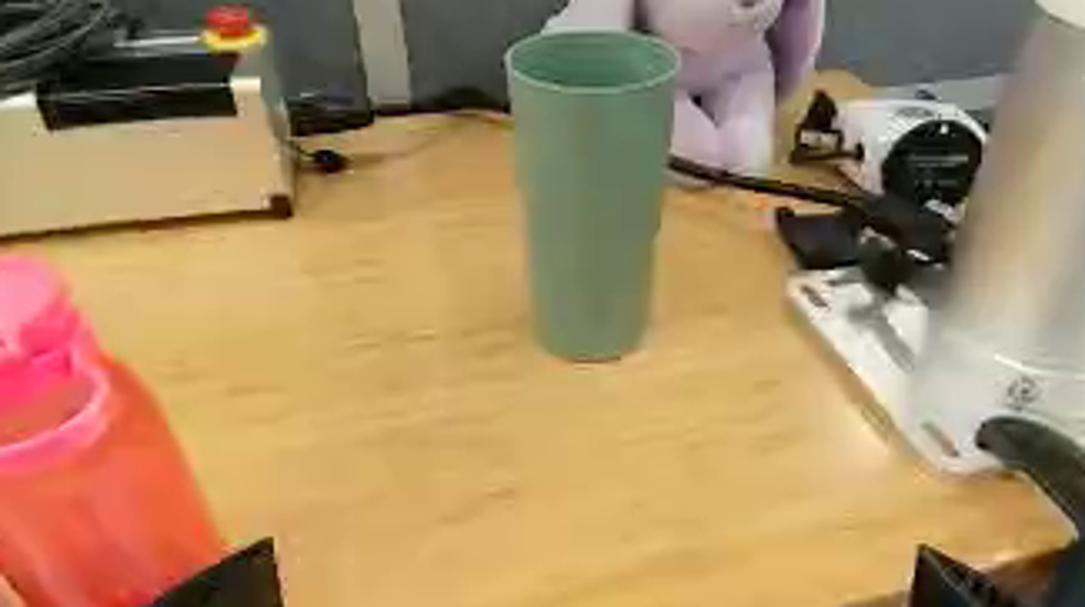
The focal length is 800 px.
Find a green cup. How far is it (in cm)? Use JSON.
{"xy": [602, 115], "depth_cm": 37.6}
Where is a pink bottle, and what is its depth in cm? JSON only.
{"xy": [58, 465], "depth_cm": 24.9}
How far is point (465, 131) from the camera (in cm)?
75.3
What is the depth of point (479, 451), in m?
0.431
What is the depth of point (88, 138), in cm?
54.8
